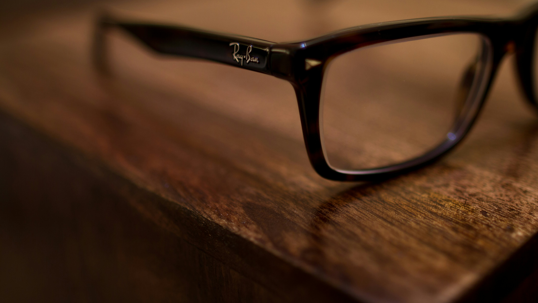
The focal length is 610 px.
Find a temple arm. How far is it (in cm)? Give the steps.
Location: (185, 43)
Endpoints: (95, 32), (268, 54)
Size in the image = sqrt((268 - 95)^2 + (54 - 32)^2) = 174 px
True size: about 4.9 cm
Depth = focal length * true size / size in the image = 610 * 4.9 / 174 = 17.2 cm
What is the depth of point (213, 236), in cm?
15.2
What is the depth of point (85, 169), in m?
0.183
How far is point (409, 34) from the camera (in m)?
0.161
